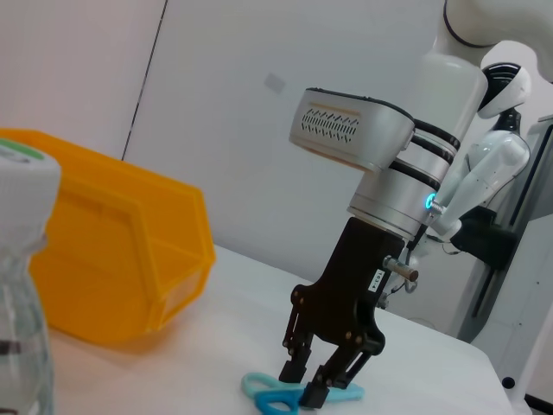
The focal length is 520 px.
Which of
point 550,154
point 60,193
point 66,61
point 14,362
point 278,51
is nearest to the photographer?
point 14,362

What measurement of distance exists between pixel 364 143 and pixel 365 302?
0.12 meters

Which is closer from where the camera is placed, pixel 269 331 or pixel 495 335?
pixel 269 331

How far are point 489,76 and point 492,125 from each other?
0.952 feet

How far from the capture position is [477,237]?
6.290ft

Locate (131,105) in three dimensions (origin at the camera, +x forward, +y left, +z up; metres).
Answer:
(0.834, 0.219, 0.164)

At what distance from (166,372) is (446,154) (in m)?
0.27

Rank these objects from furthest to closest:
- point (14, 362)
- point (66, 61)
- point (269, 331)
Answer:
point (66, 61)
point (269, 331)
point (14, 362)

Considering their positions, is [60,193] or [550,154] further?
[550,154]

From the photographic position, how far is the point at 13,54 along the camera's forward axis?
547 mm

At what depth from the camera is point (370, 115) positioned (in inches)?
14.28

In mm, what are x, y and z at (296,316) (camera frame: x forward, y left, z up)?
(440, -22, -89)

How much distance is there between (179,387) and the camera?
0.39 m

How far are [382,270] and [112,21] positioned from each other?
510 mm

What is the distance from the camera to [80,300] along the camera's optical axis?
0.40m

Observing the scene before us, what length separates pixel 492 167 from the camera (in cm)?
179.0

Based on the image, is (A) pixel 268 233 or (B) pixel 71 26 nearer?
(B) pixel 71 26

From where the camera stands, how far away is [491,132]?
6.313 ft

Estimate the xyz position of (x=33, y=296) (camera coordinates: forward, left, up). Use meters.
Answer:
(0.123, 0.055, -0.020)

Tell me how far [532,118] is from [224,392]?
7.565 ft

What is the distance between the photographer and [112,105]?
0.78 metres

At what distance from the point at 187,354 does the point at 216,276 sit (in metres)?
0.23

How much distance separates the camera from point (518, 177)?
1909mm
